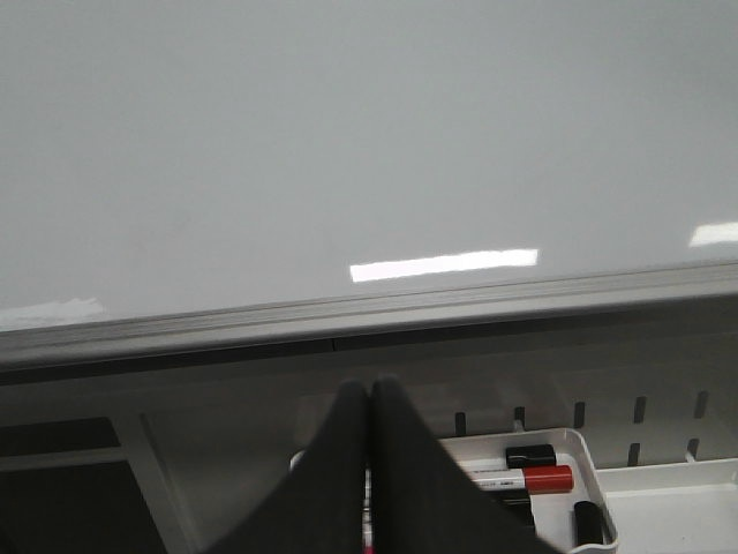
Find the depth of point column 390, row 244.
~11.9 inches
is point column 137, row 390 nearer to camera compared to point column 392, row 451
no
what's the real distance point column 555, row 43 to point column 133, row 162
~9.3 inches
What's the depth to point column 555, row 43?
~11.7 inches
Need depth of point column 659, row 109 from the camera.
~11.5 inches
Is point column 133, row 162 at less than 8 inches from the camera?
no
Give me the depth of point column 262, row 253.
~12.0 inches
